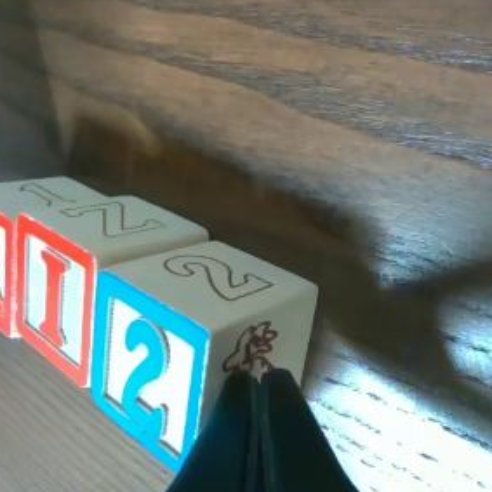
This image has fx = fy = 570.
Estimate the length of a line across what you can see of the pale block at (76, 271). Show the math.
True size ≈ 3.9 cm
Endpoints: (23, 338), (136, 199)
Size in pixels = √((136 - 23)² + (338 - 199)²) = 179 px
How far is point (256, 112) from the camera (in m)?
0.112
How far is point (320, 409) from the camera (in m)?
0.111
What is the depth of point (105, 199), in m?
0.135
